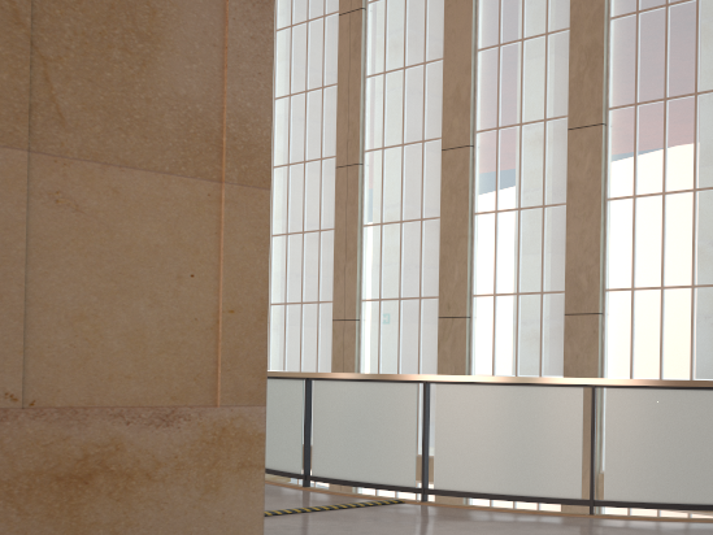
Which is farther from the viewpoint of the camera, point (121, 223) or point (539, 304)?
point (539, 304)

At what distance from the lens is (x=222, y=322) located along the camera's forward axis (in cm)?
1068

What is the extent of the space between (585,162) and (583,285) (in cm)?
228

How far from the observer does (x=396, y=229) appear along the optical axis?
25221 millimetres

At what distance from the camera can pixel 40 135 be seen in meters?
9.60

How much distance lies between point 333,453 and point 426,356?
25.2ft

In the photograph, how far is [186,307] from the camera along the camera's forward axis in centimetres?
1045

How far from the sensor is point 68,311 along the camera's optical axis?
31.7 feet

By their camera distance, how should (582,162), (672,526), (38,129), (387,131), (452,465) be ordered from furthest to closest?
(387,131), (582,162), (452,465), (672,526), (38,129)

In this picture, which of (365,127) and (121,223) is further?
(365,127)

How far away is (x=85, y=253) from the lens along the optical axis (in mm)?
9803

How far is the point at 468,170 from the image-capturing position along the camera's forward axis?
23605mm

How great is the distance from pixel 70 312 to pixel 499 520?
255 inches

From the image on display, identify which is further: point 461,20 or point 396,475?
point 461,20

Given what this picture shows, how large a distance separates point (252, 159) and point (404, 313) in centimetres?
1411

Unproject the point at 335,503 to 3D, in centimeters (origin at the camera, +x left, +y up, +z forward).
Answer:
(28, -320, 1546)

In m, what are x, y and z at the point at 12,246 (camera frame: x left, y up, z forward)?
(2.73, 0.16, 9.34)

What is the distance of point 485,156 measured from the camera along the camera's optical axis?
2350 centimetres

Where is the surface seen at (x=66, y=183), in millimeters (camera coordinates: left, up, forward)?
(2387, 681, 9736)

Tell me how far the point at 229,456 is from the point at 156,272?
184 cm

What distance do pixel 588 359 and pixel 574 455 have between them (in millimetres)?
6679

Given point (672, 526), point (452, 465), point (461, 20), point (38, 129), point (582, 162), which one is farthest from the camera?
point (461, 20)

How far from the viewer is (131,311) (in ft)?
33.1
